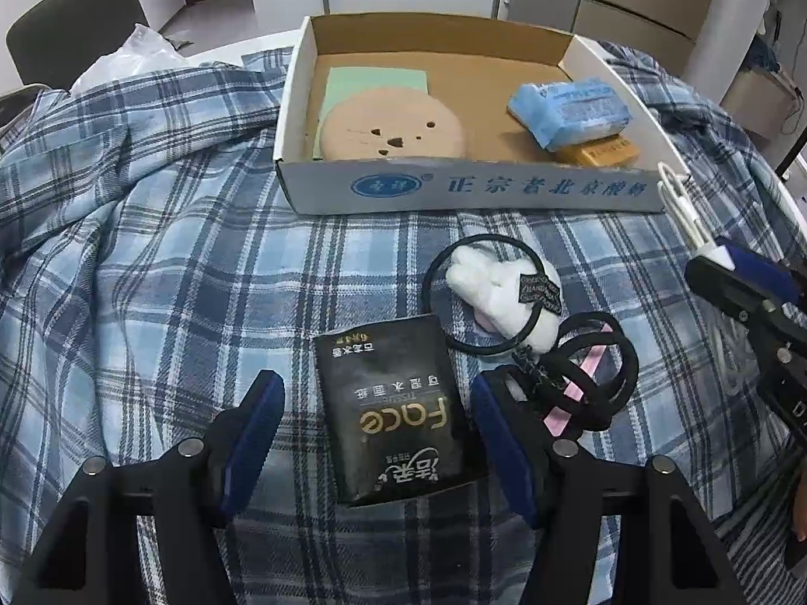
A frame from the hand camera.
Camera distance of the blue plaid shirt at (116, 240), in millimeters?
Approximately 170 mm.
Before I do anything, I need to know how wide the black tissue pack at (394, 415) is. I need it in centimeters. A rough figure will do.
Approximately 5 cm.
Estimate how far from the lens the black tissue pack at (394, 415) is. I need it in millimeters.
Approximately 113 mm.
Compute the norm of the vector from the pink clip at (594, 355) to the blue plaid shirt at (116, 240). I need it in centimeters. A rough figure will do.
Approximately 26 cm.
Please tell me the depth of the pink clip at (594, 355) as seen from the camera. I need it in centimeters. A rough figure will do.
Approximately 14 cm.
